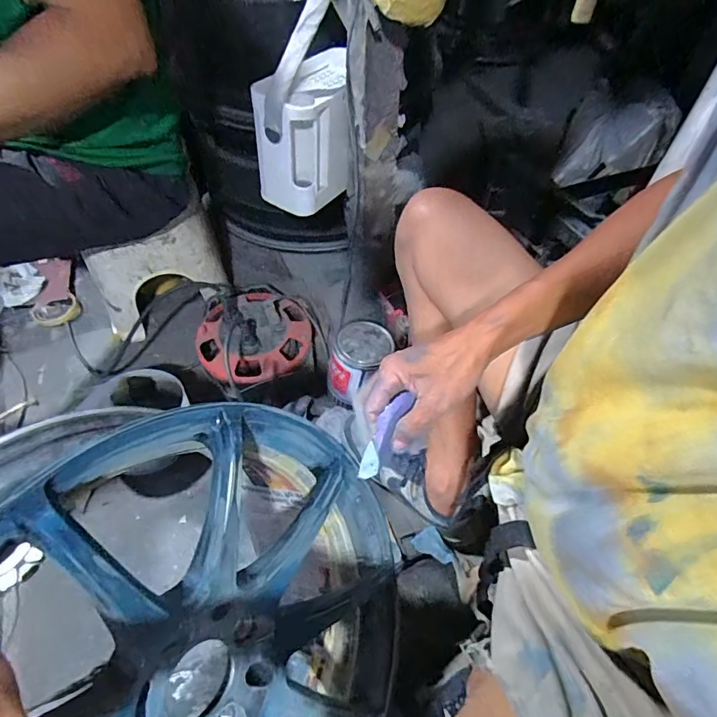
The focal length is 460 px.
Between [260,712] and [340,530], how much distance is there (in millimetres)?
174

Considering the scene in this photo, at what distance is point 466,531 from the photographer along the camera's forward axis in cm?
67.6

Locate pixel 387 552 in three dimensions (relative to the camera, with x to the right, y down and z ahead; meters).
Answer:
(0.032, 0.213, 0.505)

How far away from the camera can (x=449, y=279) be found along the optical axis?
54.6cm

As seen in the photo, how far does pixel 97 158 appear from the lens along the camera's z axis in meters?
0.588

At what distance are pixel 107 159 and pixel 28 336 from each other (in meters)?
0.484

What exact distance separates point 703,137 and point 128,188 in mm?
646

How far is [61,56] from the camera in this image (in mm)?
452

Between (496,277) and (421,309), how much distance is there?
0.103m

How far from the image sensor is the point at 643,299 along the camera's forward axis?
25.9cm

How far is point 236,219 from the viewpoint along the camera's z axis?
105.4cm

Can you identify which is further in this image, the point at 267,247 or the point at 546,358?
the point at 267,247

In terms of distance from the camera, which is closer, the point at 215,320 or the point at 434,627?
the point at 434,627

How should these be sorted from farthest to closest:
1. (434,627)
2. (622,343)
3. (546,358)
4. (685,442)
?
(434,627) → (546,358) → (622,343) → (685,442)

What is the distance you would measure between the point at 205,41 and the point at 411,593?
2.966ft

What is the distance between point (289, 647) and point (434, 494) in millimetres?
311

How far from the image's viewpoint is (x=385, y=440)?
425mm

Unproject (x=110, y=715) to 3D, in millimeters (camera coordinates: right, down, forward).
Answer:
(-157, 225, 290)

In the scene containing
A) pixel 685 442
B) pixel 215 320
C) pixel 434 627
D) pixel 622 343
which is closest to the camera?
pixel 685 442

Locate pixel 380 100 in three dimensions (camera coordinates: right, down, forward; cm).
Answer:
(2.8, -32.8, 58.4)

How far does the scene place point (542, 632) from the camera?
0.363 meters

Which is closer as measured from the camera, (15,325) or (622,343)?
(622,343)

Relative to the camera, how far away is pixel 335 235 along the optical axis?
1.055m
